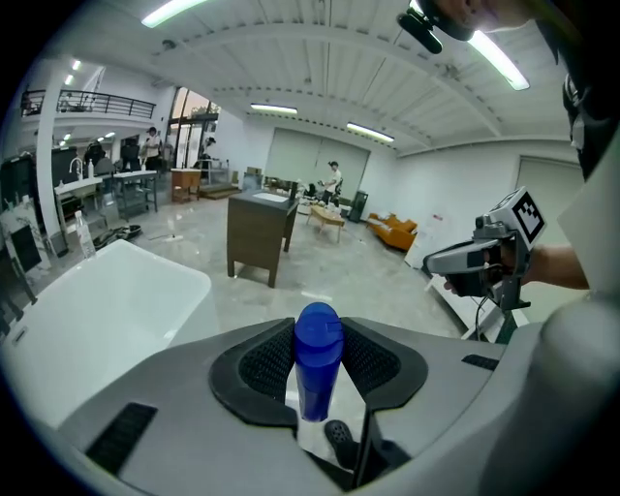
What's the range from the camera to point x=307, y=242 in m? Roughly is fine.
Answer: 2.5
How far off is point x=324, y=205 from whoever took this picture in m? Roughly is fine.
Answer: 3.0
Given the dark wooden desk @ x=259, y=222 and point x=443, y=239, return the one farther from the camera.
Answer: point x=443, y=239
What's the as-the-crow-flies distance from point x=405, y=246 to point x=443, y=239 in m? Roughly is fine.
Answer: 1.0
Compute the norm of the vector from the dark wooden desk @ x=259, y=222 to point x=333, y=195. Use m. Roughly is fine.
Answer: 3.5
